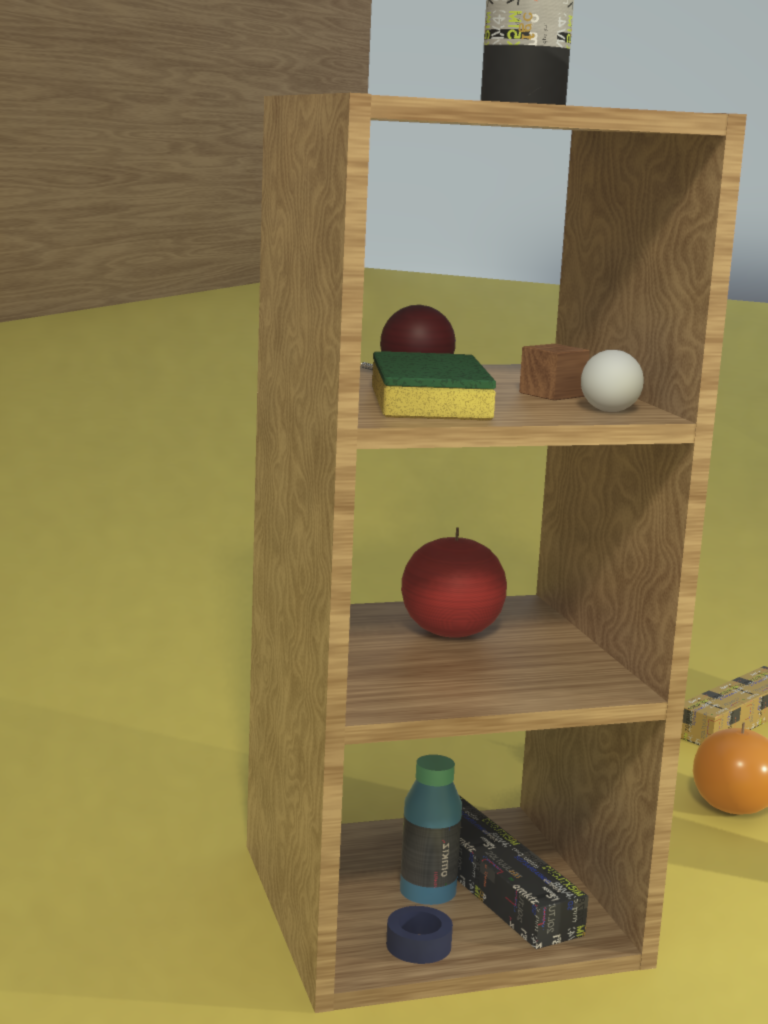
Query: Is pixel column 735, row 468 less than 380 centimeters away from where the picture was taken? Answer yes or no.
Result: yes
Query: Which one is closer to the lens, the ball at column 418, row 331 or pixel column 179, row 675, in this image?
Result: That would be the ball at column 418, row 331.
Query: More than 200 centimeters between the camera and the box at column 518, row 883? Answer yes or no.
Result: no
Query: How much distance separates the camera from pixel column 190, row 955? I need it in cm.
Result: About 107.1 centimeters from the camera.
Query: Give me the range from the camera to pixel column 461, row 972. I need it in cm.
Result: Looks like 104.2 centimeters.
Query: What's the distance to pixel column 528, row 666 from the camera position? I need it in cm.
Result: Pixel column 528, row 666 sits about 108.1 centimeters away.
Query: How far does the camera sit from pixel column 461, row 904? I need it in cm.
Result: About 113.3 centimeters from the camera.
